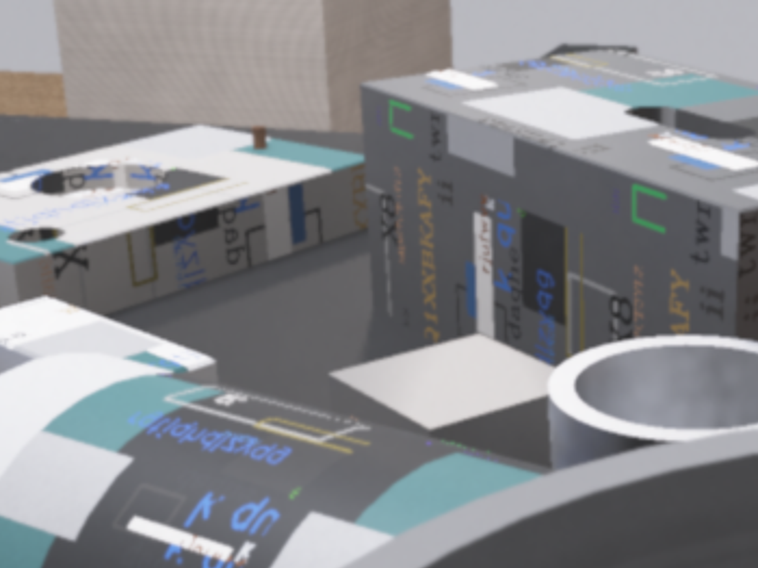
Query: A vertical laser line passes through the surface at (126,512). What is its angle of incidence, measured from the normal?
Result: 33°
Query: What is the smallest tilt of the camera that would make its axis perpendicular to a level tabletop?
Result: 72°
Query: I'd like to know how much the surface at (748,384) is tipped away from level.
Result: 89°
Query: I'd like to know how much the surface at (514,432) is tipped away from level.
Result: 90°
